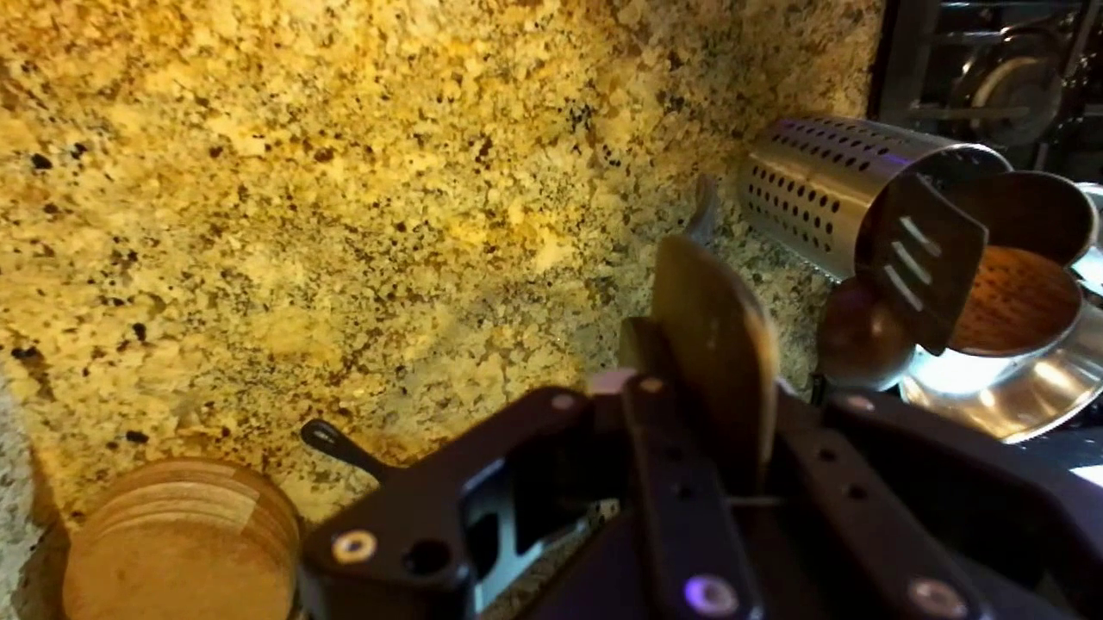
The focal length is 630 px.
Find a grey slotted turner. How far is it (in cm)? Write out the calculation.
Location: (928, 238)
Edges: (900, 320), (943, 197)
Span in the image = sqrt((943 - 900)^2 + (320 - 197)^2) = 130 px
Real span ≈ 7.4 cm
Depth = focal length * real span / span in the image = 630 * 7.4 / 130 = 35.9 cm
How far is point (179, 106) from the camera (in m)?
0.473
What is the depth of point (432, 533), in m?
0.088
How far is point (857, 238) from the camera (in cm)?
41.2
